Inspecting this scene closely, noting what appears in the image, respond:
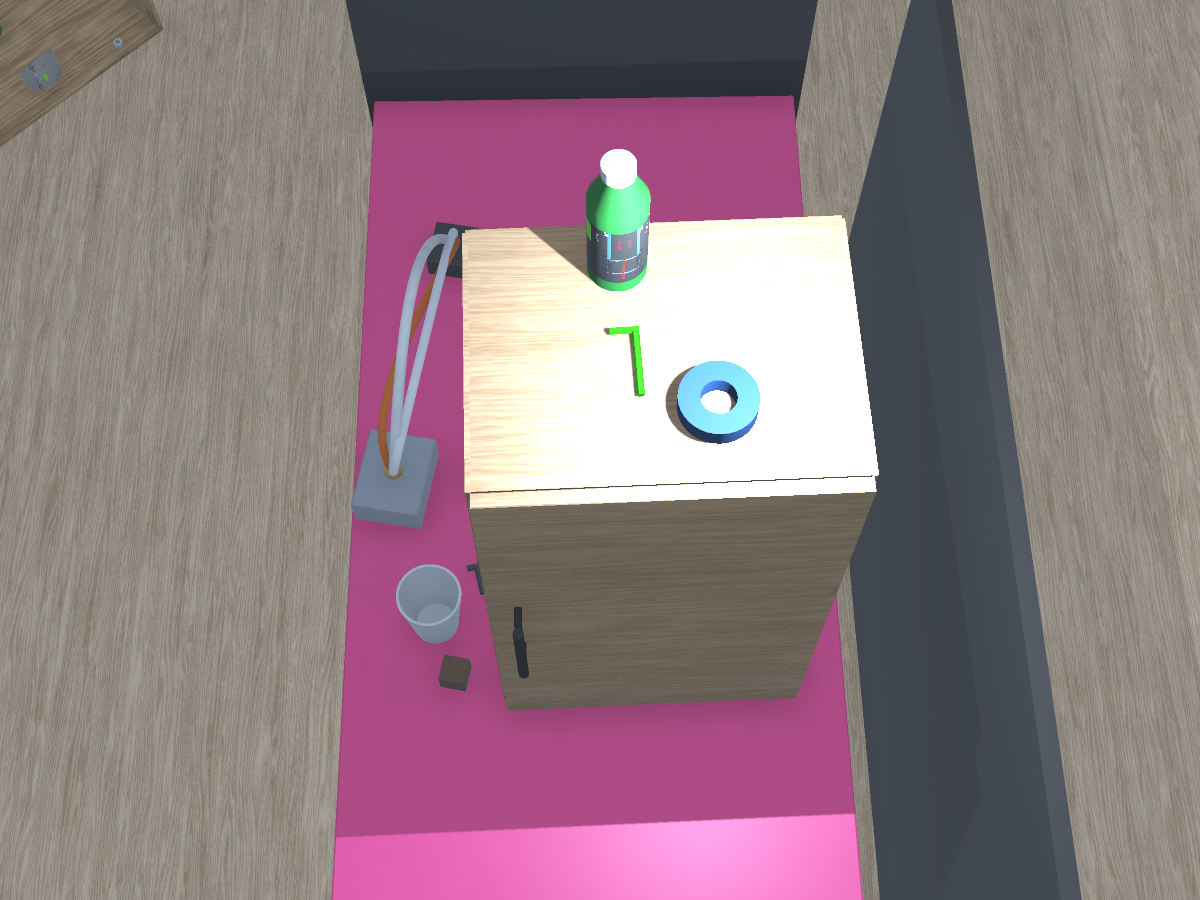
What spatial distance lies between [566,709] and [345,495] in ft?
3.230

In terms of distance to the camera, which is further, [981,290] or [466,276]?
[981,290]

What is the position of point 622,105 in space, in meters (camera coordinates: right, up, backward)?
(0.032, 0.492, -2.256)

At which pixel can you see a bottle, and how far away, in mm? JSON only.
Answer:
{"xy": [617, 223], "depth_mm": 1316}

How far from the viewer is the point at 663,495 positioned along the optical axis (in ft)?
4.359

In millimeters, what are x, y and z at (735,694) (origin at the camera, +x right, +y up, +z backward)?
(159, -287, -1855)

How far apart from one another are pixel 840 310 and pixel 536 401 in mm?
284

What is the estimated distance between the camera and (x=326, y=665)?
2.614m

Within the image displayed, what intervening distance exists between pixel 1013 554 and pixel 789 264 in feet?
1.446

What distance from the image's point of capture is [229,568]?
105.82 inches

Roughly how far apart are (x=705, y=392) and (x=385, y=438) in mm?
665

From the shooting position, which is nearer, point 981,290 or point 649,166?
point 981,290

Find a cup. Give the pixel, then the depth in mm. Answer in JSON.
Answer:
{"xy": [430, 602], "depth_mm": 1925}

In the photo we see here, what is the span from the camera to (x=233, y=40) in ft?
10.408

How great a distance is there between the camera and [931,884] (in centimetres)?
207.4

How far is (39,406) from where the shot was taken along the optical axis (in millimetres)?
2820

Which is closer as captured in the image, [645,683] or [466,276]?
[466,276]

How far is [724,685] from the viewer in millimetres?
1820

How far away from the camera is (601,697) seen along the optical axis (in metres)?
1.841
